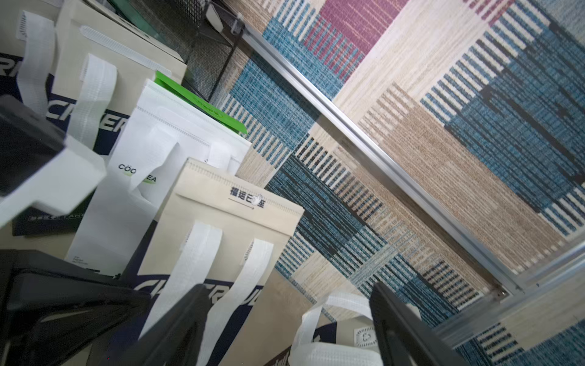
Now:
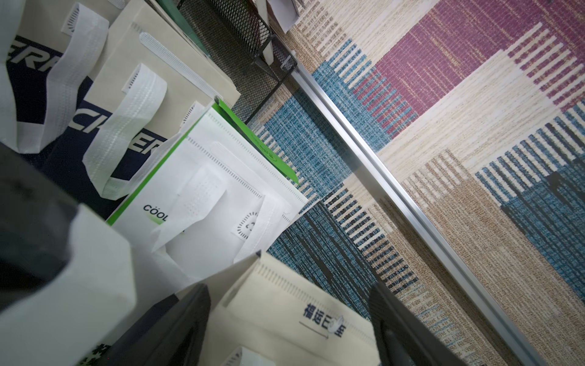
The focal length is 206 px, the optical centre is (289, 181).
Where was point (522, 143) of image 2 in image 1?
[457, 63]
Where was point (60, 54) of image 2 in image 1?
[21, 58]
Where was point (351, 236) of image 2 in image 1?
[323, 179]
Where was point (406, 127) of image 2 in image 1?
[355, 69]
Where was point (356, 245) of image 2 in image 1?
[328, 186]
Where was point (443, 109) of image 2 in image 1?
[386, 44]
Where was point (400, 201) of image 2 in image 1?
[358, 140]
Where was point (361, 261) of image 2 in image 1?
[334, 199]
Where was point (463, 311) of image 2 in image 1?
[422, 222]
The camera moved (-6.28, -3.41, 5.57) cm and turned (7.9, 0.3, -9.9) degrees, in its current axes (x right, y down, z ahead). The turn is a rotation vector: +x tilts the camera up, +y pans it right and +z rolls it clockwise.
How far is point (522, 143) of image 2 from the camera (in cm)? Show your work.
In image 1: (457, 63)
Lens distortion: small, but non-square pixels can throw off triangulation
Estimated depth ~ 36.3 cm
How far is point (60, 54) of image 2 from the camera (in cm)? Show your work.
In image 1: (21, 58)
Lens distortion: small, but non-square pixels can throw off triangulation
Estimated depth ~ 17.8 cm
